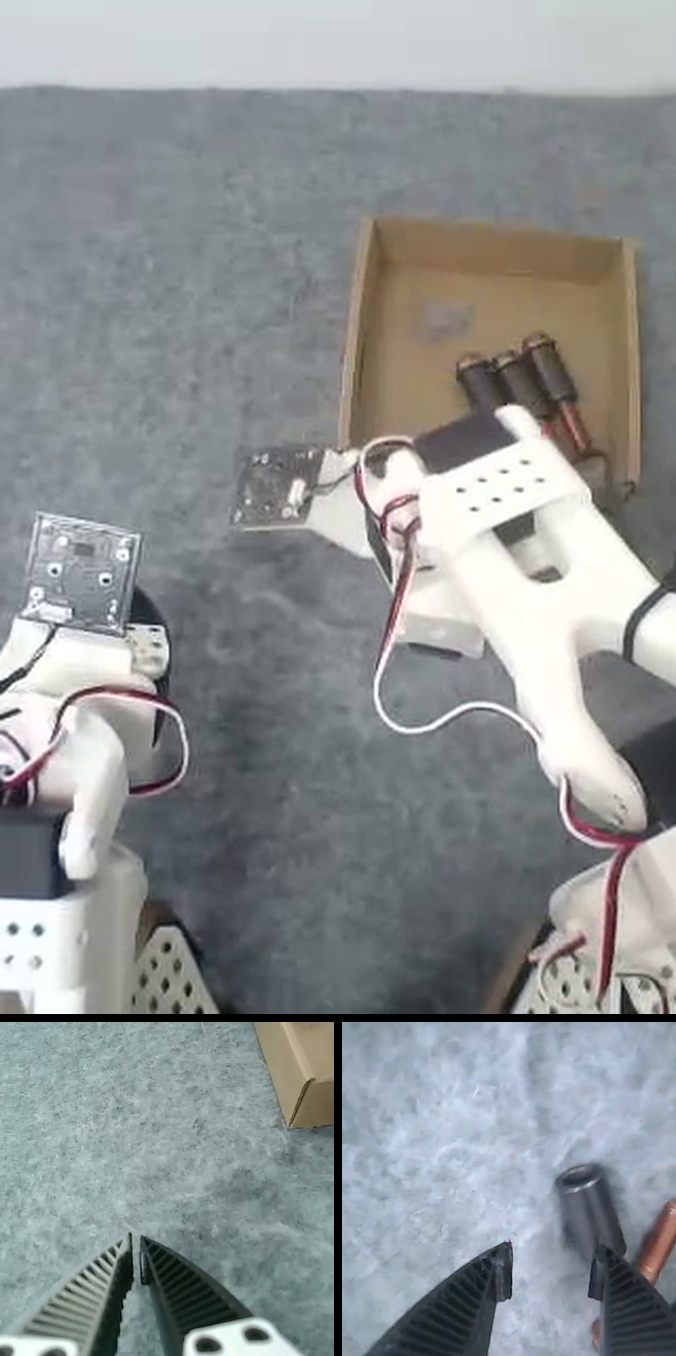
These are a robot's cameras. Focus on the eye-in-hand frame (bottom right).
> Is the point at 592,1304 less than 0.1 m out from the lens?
no
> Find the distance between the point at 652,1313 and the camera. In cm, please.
Close to 9.0 cm.
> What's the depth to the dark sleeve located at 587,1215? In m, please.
Roughly 0.131 m from the viewpoint.
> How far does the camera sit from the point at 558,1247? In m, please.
It's about 0.148 m away.
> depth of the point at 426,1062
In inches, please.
I'd estimate 4.9 in.
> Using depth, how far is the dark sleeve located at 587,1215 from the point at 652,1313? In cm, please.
My estimate is 4.7 cm.
